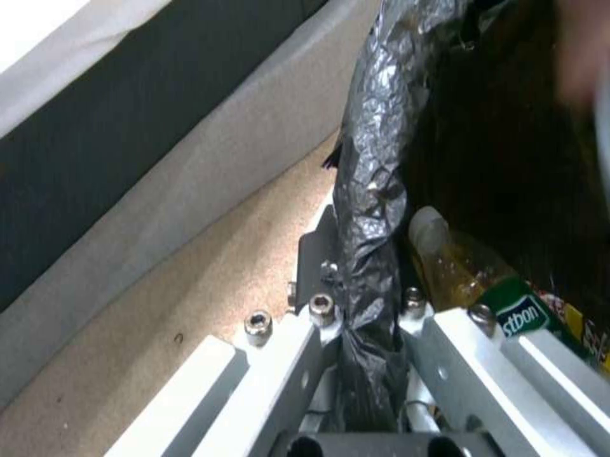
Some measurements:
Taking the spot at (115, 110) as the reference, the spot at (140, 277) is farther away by 20 cm.
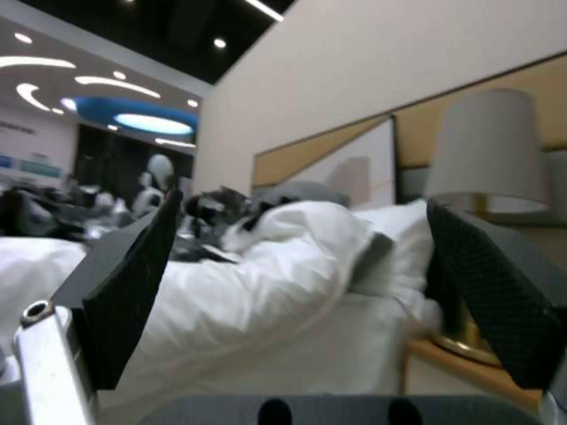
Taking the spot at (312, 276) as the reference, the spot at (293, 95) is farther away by 129 cm.
